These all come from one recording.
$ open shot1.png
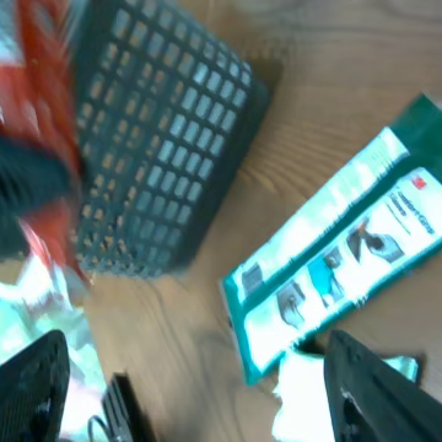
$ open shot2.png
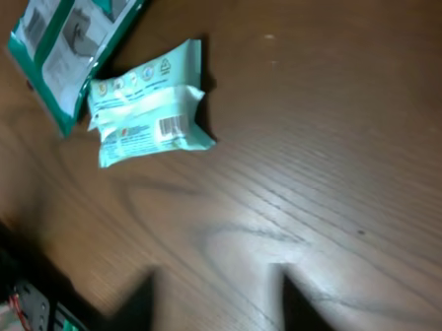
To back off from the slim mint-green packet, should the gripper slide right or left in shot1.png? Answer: left
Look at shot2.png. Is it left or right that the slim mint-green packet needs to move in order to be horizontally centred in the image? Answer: right
